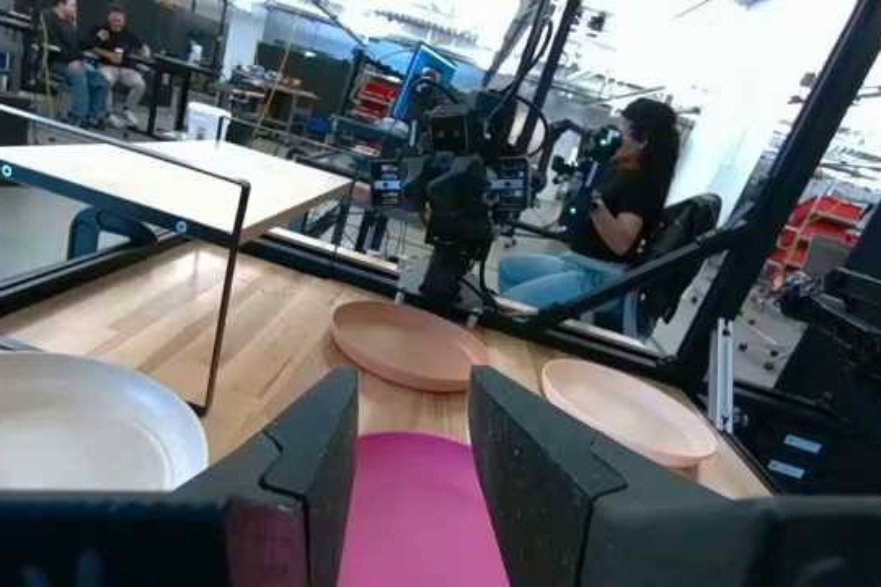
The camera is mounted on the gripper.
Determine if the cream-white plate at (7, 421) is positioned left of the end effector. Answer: Yep
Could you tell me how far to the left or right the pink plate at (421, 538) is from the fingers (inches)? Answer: 0.8 inches to the right
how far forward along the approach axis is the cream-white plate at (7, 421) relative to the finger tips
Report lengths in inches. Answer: 7.3 inches
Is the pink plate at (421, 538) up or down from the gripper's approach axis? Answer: Down
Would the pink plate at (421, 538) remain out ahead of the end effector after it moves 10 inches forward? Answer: Nope
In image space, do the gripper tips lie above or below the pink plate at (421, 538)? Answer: Above
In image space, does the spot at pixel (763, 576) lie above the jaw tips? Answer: Nope
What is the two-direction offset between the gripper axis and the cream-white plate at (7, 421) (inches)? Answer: 9.5 inches to the left, 5.1 inches down
